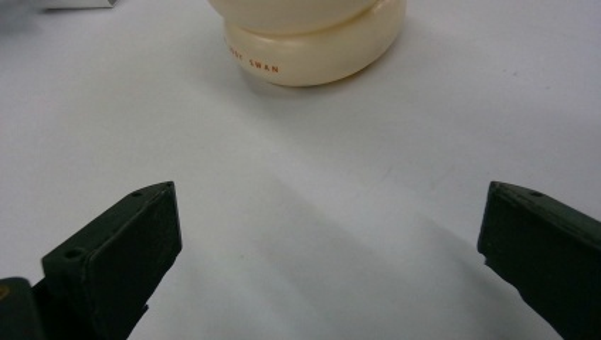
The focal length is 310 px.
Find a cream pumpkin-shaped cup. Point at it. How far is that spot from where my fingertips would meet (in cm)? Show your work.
Where the fingertips would meet: at (324, 187), depth ~ 11.2 cm
Cream pumpkin-shaped cup: at (308, 60), depth ~ 14.7 cm
Ahead = object depth - fingertip depth = 14.7 - 11.2 = 3.5 cm
Right of the fingertips ~ -0.5 cm
Down from the fingertips ~ -5.9 cm
Straight-line distance = sqrt(ahead**2 + right**2 + down**2) = sqrt(3.5**2 + (-0.5)**2 + (-5.9)**2) = 6.9 cm
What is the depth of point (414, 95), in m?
0.153
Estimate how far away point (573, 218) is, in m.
0.064
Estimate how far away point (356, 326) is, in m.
0.105
